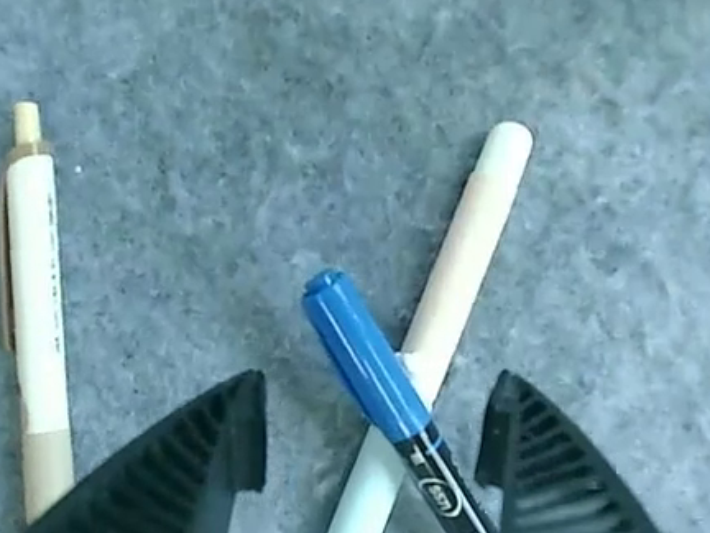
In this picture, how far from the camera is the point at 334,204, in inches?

7.3

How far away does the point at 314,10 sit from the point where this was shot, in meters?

0.185

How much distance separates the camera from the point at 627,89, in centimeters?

19.5

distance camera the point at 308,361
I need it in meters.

0.183

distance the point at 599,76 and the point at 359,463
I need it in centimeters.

11.6

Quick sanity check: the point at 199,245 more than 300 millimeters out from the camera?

no

